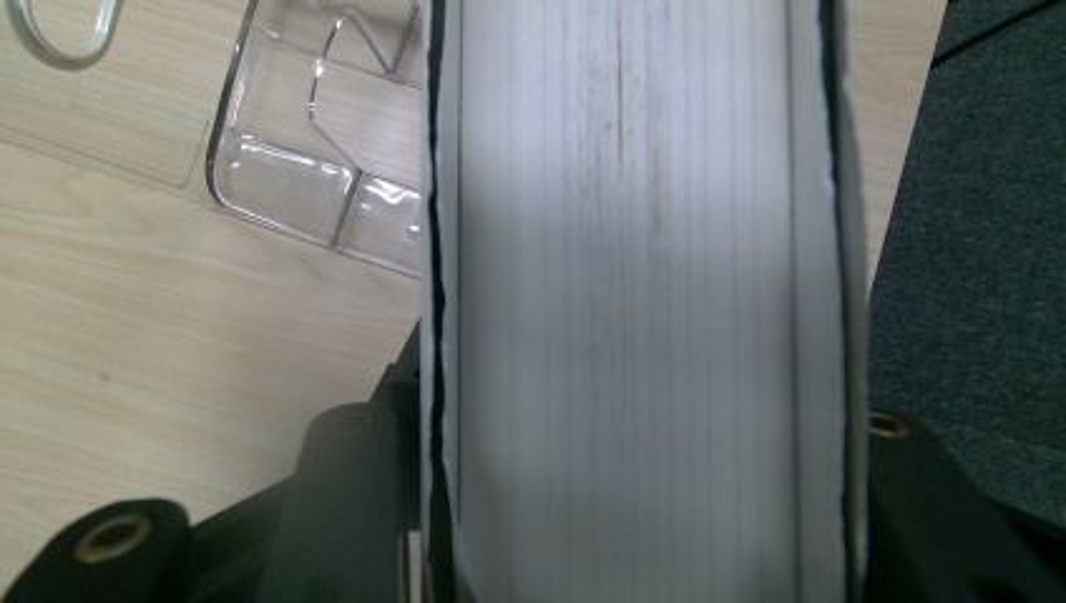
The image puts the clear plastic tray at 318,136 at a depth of 303 millimetres.
